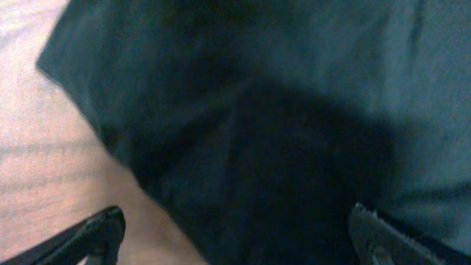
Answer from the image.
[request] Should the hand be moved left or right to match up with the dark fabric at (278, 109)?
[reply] right
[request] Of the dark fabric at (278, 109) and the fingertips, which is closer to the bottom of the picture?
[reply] the fingertips
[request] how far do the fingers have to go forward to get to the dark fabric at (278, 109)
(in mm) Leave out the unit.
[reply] 28
